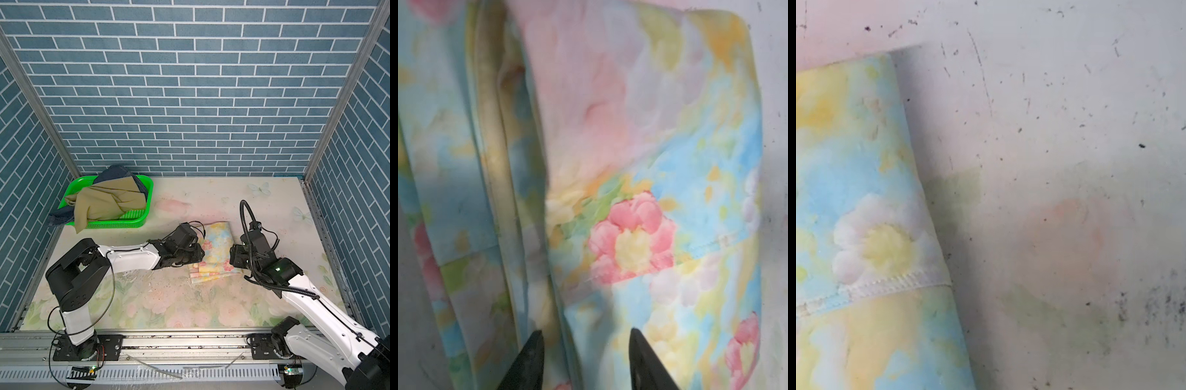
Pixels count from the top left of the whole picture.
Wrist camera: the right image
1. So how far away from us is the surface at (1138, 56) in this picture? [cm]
Close to 27.9 centimetres.
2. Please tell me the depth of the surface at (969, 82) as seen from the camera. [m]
It's about 0.282 metres away.
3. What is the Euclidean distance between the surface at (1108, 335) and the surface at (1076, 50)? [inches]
Approximately 5.3 inches.
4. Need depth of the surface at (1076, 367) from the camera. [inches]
Somewhere near 8.8 inches.
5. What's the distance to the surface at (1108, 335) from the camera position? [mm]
229 millimetres or so.
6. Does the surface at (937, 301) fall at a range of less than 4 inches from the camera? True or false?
false
